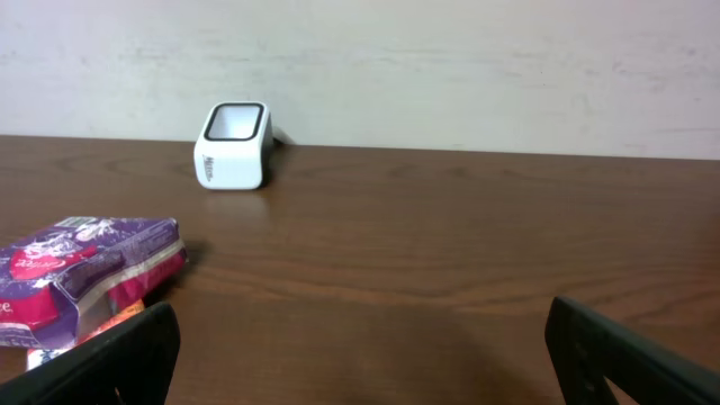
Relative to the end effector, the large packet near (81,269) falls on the left.
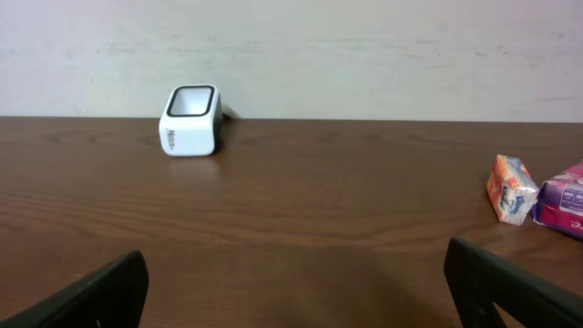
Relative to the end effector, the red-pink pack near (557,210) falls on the right.
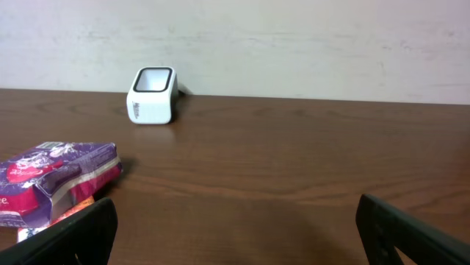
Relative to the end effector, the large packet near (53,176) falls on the left.
